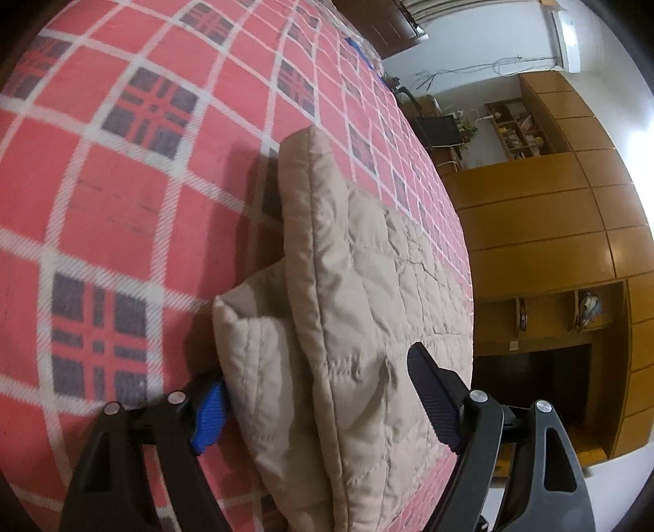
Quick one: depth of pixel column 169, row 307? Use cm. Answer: Roughly 8.3 cm
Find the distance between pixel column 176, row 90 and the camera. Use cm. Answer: Roughly 8.4 cm
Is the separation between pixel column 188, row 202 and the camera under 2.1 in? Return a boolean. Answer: False
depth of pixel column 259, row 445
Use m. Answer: Roughly 0.083 m
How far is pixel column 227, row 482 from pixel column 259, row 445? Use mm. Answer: Roughly 33 mm
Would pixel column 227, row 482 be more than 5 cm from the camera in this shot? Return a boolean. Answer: True
